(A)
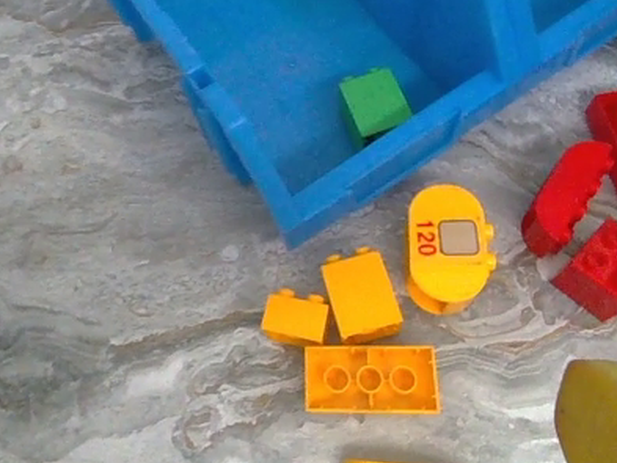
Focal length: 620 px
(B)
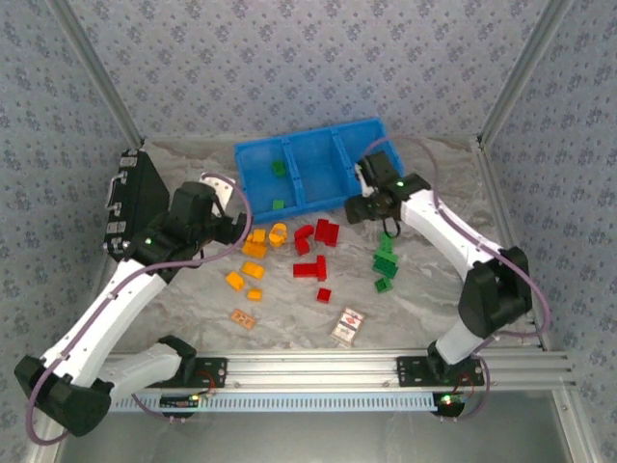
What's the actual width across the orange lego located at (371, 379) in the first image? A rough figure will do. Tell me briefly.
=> 32 mm
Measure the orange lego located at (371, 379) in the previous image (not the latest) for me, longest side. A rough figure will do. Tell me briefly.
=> Around 66 mm, longest side.
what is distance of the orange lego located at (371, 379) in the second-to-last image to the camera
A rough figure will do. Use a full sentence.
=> The orange lego located at (371, 379) in the second-to-last image sits about 310 mm away.
